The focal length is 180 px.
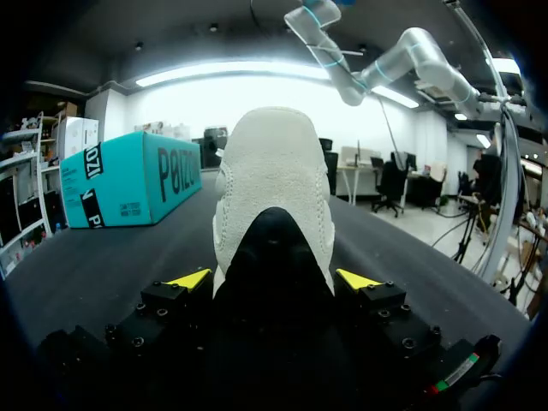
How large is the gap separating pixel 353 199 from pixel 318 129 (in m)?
1.435

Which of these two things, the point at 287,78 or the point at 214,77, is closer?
the point at 214,77

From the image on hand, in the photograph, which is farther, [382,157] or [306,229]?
[382,157]

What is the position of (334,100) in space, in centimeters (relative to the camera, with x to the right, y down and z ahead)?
(118.1, -215.5, 295.6)

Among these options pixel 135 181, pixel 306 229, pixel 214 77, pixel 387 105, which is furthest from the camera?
pixel 387 105

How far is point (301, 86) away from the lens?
280.3 centimetres

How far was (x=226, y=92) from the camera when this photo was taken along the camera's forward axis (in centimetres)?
263.0

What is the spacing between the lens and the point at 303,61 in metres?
2.311

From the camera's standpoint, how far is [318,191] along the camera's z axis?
0.107 m

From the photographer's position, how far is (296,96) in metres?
2.848

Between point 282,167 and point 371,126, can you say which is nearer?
point 282,167

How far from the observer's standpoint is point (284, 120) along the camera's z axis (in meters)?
0.109

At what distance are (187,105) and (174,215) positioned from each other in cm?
324.7

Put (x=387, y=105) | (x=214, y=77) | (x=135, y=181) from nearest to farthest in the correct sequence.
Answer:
(x=135, y=181)
(x=214, y=77)
(x=387, y=105)

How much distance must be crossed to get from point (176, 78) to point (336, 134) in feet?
10.809

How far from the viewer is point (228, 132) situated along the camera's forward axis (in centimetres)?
279.0

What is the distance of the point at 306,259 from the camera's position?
3.34 inches

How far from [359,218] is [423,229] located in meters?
2.771

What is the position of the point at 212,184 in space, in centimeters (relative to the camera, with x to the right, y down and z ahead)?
(-23.9, -9.9, 66.9)

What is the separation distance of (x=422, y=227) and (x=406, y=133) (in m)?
2.688

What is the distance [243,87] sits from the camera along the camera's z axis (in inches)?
104.50

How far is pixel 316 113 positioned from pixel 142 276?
3.542 meters

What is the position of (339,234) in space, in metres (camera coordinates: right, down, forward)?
(0.086, 0.032, 0.228)
